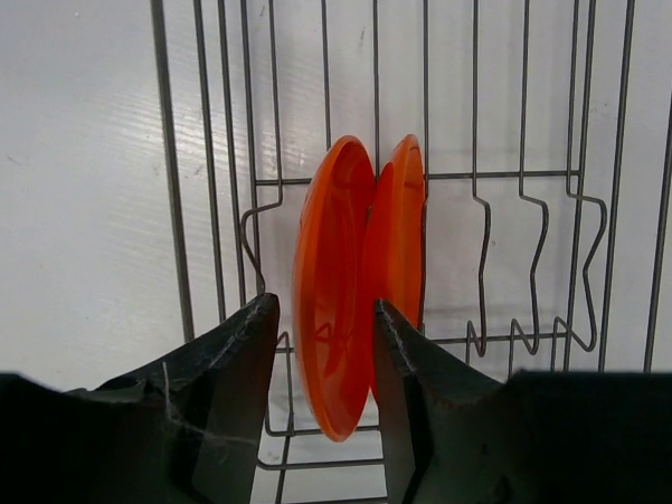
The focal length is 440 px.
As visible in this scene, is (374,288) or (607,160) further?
(607,160)

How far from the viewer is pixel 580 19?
0.284 m

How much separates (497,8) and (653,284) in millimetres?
222

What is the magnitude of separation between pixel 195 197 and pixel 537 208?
0.756ft

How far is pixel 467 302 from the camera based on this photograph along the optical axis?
1.009 feet

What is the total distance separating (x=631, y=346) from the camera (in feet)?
1.057

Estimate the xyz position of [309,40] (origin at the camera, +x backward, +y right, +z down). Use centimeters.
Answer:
(-27.5, -1.7, -13.2)

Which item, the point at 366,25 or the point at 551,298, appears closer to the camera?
the point at 366,25

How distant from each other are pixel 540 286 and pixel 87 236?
311 millimetres

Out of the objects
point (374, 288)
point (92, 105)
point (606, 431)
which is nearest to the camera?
point (606, 431)

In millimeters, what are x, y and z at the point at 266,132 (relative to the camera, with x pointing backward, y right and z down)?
(-282, -44, -76)

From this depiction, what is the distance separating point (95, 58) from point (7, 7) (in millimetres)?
56

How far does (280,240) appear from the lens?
0.960 feet

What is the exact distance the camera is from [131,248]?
29.1cm

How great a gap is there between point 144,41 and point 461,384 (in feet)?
0.932

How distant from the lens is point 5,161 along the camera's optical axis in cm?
27.8

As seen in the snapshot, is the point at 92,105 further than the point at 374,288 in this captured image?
Yes

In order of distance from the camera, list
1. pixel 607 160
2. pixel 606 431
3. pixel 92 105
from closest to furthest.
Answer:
1. pixel 606 431
2. pixel 92 105
3. pixel 607 160

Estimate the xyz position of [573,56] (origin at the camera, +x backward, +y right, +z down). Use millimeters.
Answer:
(-285, 155, -128)

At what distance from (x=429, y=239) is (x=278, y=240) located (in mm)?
102

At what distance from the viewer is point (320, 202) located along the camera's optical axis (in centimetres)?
16.9

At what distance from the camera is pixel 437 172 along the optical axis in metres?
0.292

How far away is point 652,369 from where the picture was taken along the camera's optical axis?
326 mm
